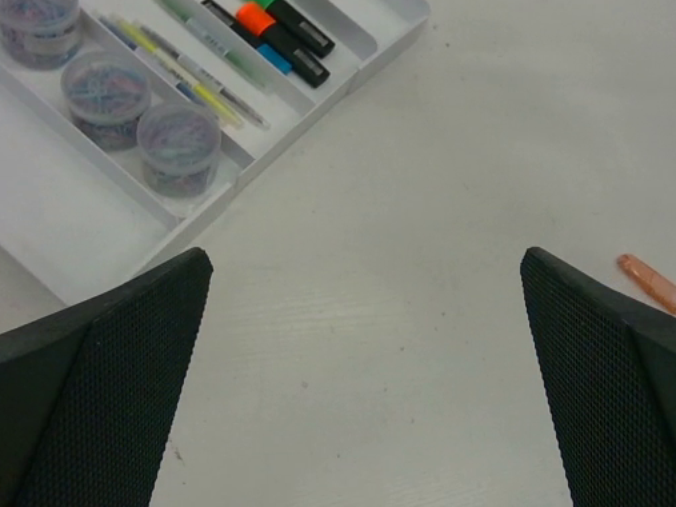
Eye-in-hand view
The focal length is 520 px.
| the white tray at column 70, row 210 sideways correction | 23.0 cm left. |
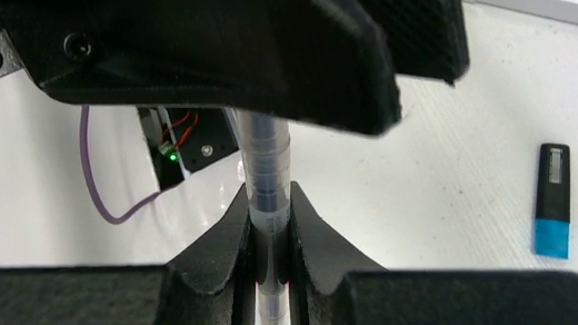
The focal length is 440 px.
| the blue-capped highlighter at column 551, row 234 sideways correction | 24.8 cm right. |
